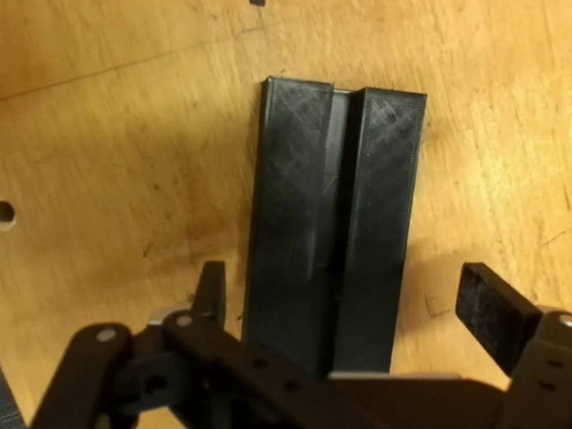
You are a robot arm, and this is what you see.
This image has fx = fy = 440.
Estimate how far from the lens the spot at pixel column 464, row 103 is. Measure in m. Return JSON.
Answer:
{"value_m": 0.194}
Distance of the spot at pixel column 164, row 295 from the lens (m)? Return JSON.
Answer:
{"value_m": 0.182}
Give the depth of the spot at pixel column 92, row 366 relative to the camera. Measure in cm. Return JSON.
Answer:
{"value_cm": 9.4}
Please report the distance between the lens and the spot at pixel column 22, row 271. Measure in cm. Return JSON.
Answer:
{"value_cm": 17.0}
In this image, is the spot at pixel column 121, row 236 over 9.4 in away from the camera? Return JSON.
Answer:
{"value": false}
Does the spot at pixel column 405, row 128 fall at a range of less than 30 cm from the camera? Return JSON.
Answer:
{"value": true}
